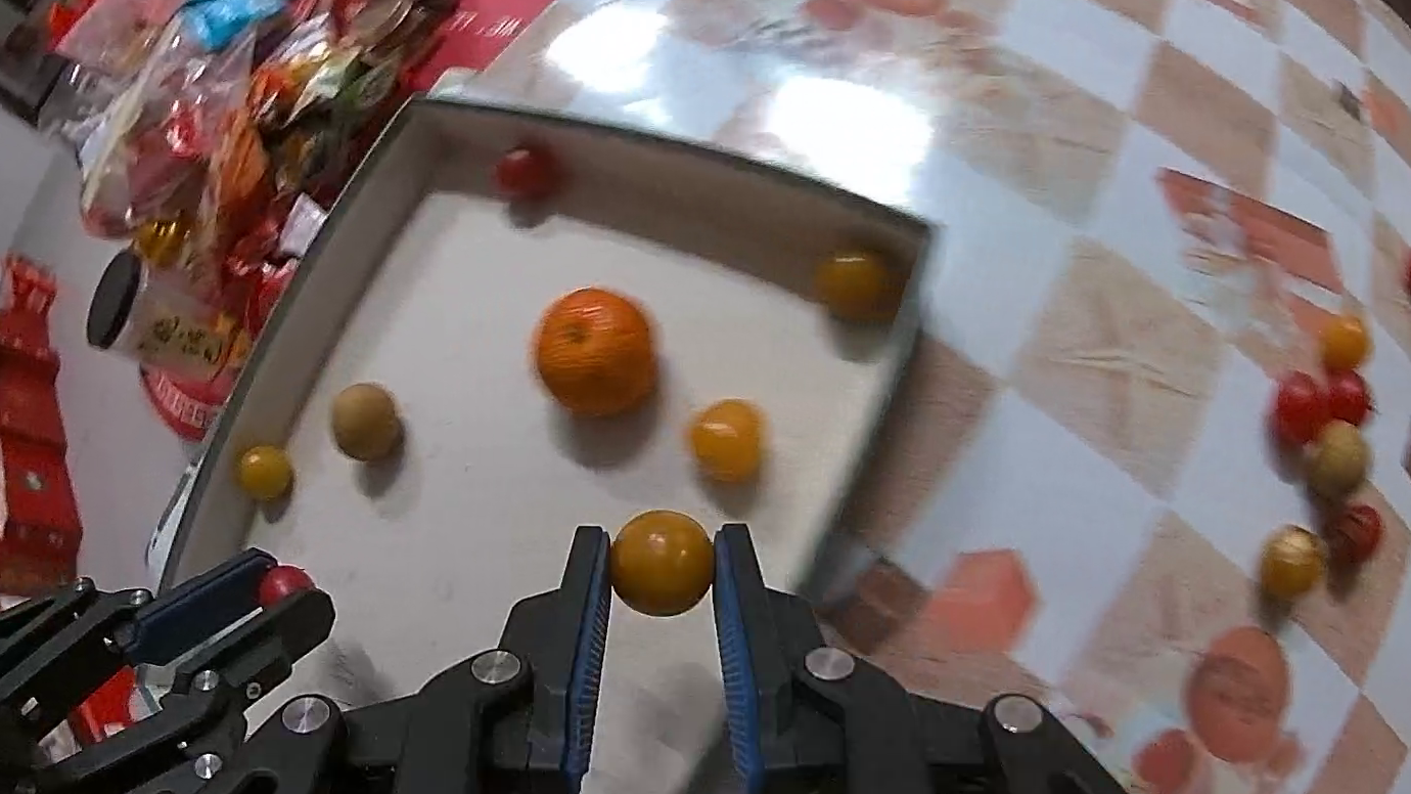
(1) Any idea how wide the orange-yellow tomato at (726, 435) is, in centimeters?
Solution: About 2.0 centimeters.
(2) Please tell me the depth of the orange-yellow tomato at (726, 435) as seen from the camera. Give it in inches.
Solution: About 6.5 inches.
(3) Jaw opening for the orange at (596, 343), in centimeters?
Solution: About 3.4 centimeters.
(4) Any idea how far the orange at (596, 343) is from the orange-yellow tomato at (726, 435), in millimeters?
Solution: About 42 millimeters.
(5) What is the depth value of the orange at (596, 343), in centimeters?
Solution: About 16.8 centimeters.
